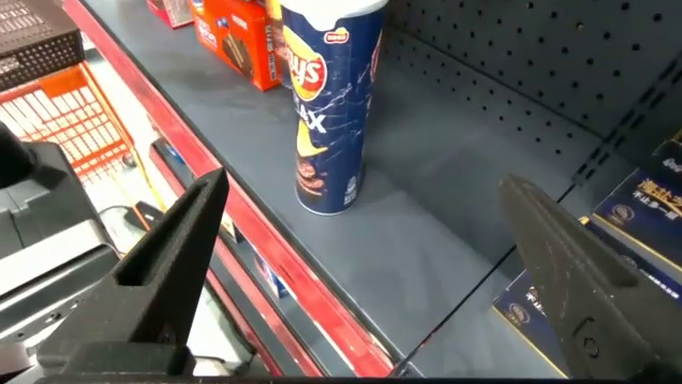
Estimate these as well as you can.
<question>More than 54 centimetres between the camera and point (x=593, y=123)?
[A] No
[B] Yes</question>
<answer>[A] No</answer>
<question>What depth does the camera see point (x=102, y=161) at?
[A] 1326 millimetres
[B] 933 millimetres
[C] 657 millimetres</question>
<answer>[A] 1326 millimetres</answer>
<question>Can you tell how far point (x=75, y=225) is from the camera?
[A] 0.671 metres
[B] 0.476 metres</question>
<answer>[B] 0.476 metres</answer>
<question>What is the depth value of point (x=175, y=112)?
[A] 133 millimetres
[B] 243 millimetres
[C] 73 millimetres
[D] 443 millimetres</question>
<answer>[D] 443 millimetres</answer>
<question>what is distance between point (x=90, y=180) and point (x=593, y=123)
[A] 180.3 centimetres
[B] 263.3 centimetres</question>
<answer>[A] 180.3 centimetres</answer>
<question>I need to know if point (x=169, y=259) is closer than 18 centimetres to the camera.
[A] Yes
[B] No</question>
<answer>[A] Yes</answer>
